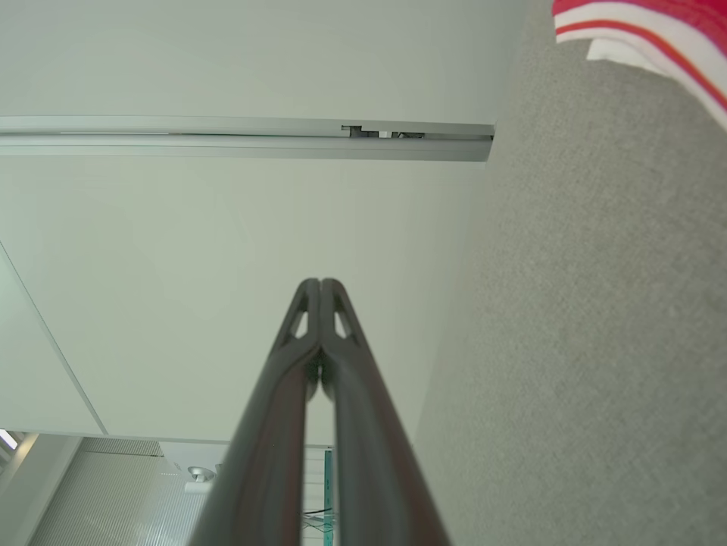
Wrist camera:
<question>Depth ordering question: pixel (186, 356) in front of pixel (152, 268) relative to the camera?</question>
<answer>no</answer>
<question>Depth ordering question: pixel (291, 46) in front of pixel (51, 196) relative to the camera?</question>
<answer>yes</answer>
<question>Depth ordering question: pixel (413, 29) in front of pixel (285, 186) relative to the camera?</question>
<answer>yes</answer>
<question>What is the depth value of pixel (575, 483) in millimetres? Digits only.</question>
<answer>220</answer>
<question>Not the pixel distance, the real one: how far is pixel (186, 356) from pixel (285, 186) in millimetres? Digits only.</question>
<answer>566</answer>
